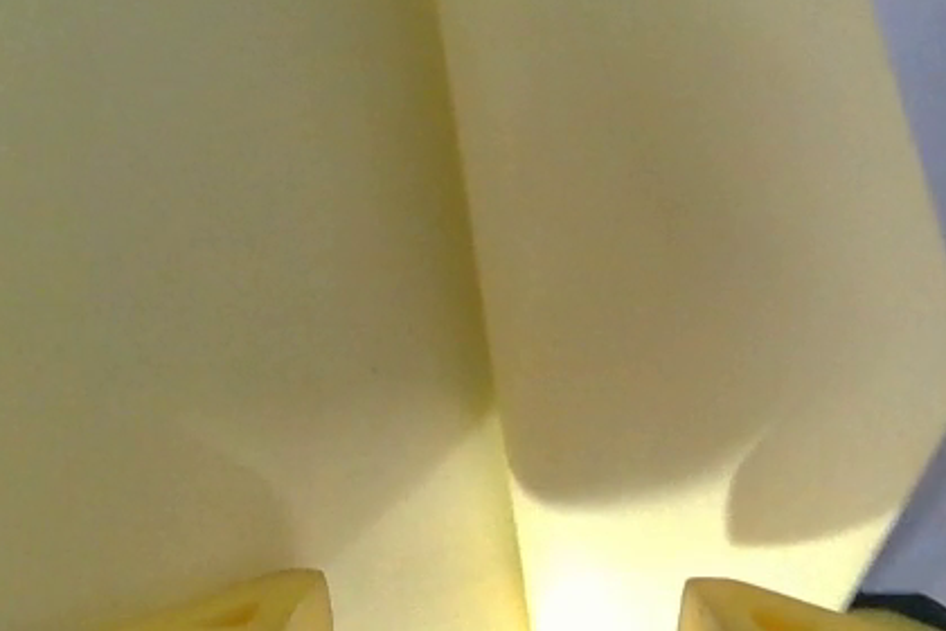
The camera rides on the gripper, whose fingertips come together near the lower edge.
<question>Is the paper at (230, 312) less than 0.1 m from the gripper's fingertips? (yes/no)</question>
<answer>yes</answer>
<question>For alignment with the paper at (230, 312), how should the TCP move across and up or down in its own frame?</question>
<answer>left by 0.027 m / up by 0.032 m</answer>
